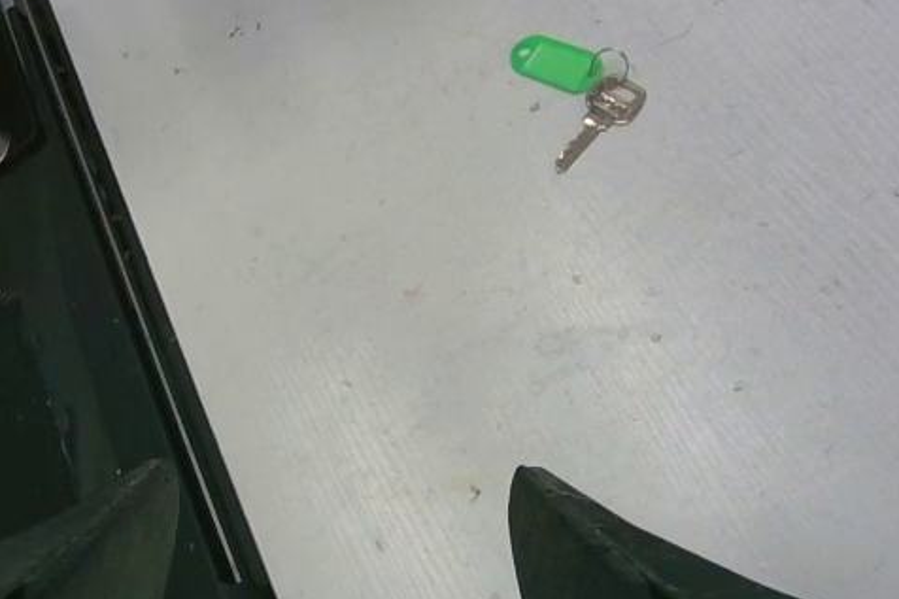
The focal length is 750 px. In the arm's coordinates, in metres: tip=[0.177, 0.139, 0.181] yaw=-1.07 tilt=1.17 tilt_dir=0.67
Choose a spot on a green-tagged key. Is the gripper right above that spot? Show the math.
Green-tagged key: at (546, 61)
Spot straight below the gripper: (508, 545)
Error right in the image ≈ 0.032 m
Error up in the image ≈ 0.233 m
Image right, in the arm's axes = (cos(yaw), sin(yaw)) = (cos(-1.07), sin(-1.07)) = (0.480, -0.877)
Image up, in the arm's axes = (-sin(yaw), cos(yaw)) = (0.877, 0.480)
Move = error right × image right + error up × image up = 0.032 × (0.480, -0.877) + 0.233 × (0.877, 0.480) = (0.220, 0.084) m
New position = tip + move = (0.177, 0.139) + (0.220, 0.084) = (0.397, 0.223) m
Distance to move = √(0.220² + 0.084²) = 0.235 m
Lined up (within 0.02 m)? 0.235 ≥ 0.02, so no
